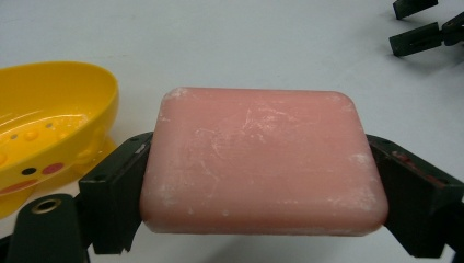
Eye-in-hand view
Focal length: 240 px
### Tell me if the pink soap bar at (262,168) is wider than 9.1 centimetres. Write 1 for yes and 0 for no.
0

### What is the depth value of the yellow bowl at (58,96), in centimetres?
16.0 centimetres

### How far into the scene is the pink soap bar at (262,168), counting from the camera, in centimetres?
7.3 centimetres

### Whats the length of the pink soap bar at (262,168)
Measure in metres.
0.073 metres

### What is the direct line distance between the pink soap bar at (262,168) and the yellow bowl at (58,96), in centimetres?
15.8 centimetres

